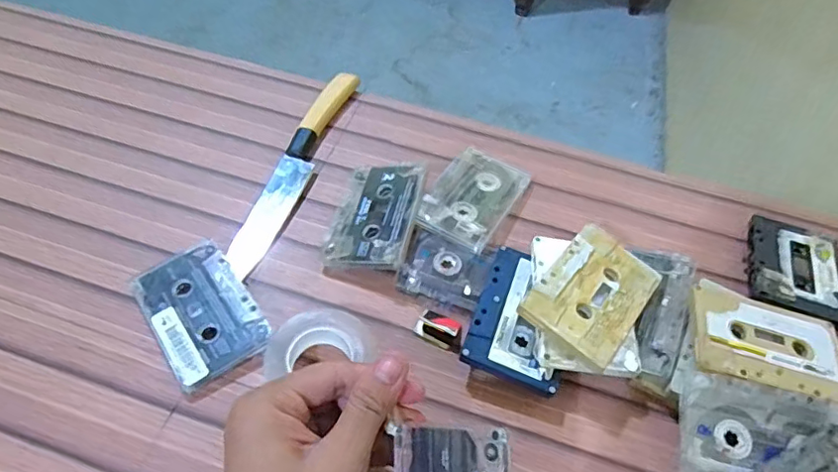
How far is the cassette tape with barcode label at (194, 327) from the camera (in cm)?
38.2
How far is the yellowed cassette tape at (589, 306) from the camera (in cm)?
37.1
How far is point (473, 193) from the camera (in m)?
0.448
